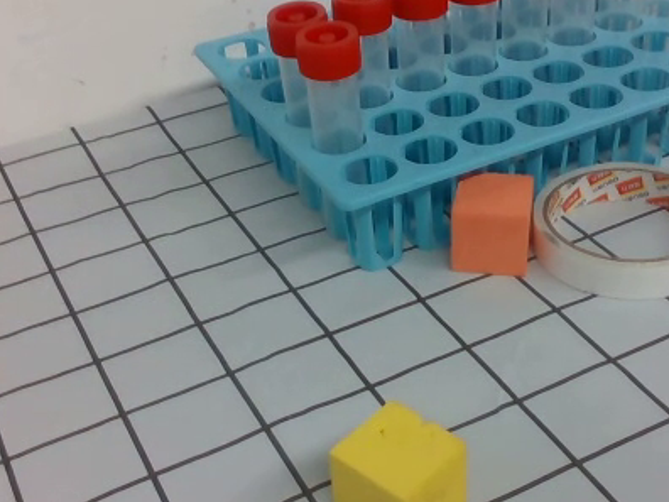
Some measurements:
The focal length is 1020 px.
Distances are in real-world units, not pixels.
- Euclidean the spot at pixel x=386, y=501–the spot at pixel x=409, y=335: 13 cm
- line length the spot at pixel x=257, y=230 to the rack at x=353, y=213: 8 cm
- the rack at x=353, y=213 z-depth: 48 cm
